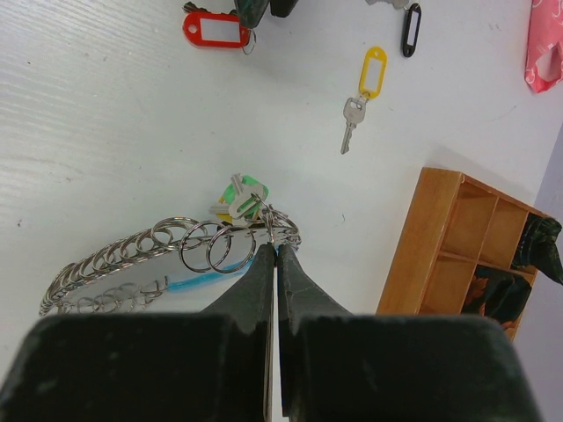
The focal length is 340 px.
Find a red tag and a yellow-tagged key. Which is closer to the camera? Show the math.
Red tag: at (206, 30), depth ≈ 24.5 cm
Yellow-tagged key: at (376, 57), depth ≈ 32.5 cm
Comparison: 24.5 < 32.5
Closer to the camera: red tag
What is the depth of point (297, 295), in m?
0.089
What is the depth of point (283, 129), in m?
0.295
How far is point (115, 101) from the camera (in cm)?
22.8
